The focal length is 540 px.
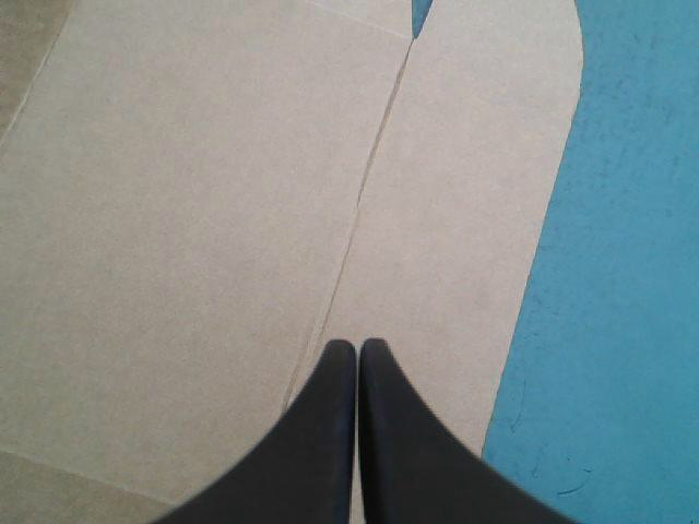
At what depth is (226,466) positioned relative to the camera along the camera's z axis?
0.264 m

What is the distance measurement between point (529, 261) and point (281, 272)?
0.135 m

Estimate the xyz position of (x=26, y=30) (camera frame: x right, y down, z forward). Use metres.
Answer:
(-0.179, -0.115, 0.303)

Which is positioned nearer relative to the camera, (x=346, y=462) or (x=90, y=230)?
(x=346, y=462)

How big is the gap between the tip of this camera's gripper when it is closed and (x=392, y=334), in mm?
163

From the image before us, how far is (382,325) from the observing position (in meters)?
0.283

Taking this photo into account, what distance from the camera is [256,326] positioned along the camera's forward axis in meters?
0.278

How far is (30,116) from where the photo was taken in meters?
0.293

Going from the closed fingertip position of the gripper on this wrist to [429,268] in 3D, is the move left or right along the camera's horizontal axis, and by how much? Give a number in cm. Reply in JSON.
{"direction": "right", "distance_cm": 4.3}

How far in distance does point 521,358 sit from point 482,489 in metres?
0.233

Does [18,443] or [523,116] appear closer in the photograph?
[18,443]

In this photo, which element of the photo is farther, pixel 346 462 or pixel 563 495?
pixel 563 495

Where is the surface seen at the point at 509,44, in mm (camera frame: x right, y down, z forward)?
(95, -114, 322)

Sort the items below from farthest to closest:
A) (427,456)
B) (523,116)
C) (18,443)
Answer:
(523,116)
(18,443)
(427,456)

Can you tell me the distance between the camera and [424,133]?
30.7 cm

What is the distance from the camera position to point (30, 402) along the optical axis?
262 mm

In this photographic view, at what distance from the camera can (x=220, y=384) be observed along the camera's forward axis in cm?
27.1

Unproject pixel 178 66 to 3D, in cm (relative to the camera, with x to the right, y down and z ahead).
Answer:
(-9.5, -9.6, 30.6)

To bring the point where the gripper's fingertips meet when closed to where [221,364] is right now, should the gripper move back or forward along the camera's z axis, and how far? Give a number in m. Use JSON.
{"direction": "forward", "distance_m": 0.150}

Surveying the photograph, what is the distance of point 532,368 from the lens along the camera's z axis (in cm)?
28.4

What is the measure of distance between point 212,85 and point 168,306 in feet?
0.410

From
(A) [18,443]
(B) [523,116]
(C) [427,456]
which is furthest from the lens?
(B) [523,116]

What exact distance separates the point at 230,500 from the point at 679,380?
0.973ft

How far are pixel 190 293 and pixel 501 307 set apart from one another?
16.4 centimetres

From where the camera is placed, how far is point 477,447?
27.4cm

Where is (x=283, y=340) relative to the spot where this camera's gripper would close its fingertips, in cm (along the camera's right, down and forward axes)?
(-3.5, 2.1, 15.6)

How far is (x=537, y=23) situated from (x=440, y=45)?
0.061 metres
